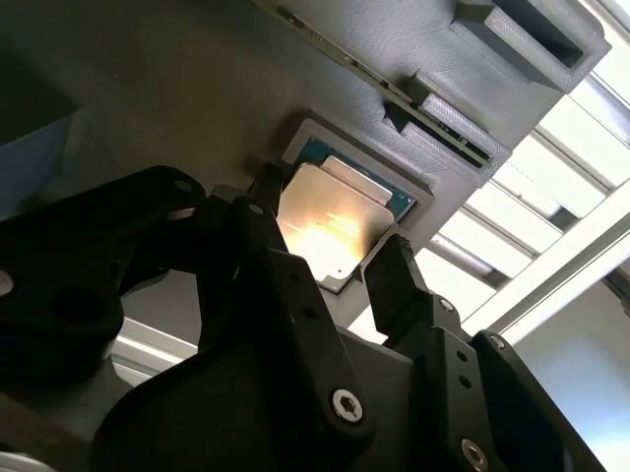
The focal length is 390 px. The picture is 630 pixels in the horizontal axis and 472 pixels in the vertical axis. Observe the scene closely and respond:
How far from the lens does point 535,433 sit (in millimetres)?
87

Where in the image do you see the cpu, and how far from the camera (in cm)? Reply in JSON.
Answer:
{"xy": [346, 202], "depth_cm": 14.2}

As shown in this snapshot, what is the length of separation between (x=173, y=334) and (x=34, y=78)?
12.7 cm

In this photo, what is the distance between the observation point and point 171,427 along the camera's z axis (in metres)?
0.056

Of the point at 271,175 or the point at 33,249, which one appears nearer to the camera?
the point at 33,249

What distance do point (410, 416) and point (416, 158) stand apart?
9.8 centimetres

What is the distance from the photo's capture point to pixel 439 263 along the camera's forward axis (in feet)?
0.602

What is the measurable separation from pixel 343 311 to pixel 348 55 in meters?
0.111

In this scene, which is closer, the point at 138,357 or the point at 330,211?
the point at 330,211

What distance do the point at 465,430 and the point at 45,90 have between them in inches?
6.35

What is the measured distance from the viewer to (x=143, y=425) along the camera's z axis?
54 mm

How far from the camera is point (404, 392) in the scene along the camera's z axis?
8.1 centimetres

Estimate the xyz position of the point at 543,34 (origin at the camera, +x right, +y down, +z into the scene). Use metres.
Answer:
(0.066, -0.058, 0.110)

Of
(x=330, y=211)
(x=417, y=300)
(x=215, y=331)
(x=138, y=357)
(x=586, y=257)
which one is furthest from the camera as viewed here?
(x=138, y=357)

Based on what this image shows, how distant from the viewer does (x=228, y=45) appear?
5.02 inches

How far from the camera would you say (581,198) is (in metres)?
0.167

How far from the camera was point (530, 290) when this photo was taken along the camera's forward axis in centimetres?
19.4

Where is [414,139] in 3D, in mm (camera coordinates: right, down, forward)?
(31, -30, 120)
